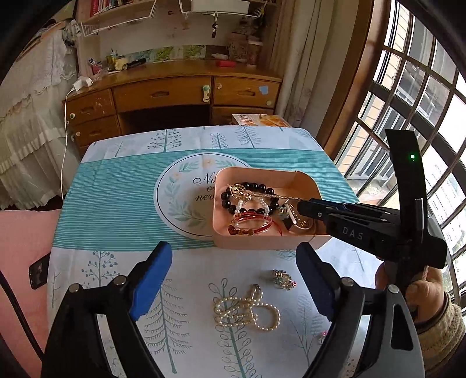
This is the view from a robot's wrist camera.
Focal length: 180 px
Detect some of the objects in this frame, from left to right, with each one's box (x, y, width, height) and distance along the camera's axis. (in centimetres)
wooden desk: [66, 60, 216, 94], 65.3 cm
pink plastic tray: [213, 167, 118, 83], 32.4 cm
pearl necklace: [214, 284, 67, 47], 19.8 cm
black bead bracelet: [221, 182, 58, 33], 29.0 cm
red bracelet: [228, 212, 54, 24], 23.6 cm

